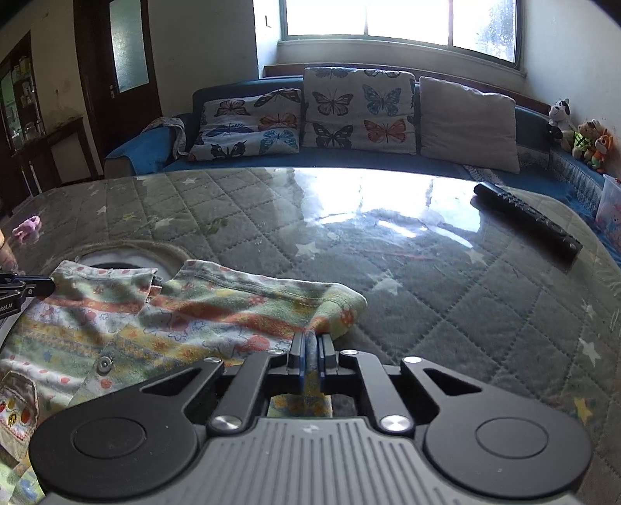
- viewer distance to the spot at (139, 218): 317 mm
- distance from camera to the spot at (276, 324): 188 mm
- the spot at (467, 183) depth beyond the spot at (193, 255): 107 mm
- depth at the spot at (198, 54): 1414 mm
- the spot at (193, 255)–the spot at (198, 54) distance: 1929 mm
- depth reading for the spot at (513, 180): 1171 mm
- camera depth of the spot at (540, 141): 1221 mm
